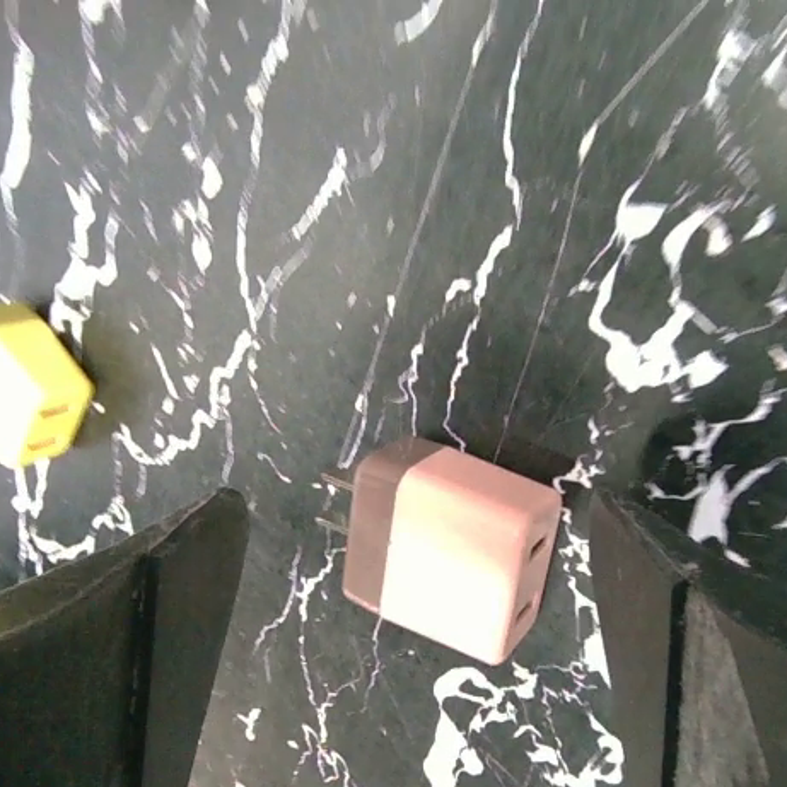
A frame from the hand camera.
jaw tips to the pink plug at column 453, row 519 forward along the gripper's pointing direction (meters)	0.006
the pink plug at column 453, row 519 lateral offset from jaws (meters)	right 0.008
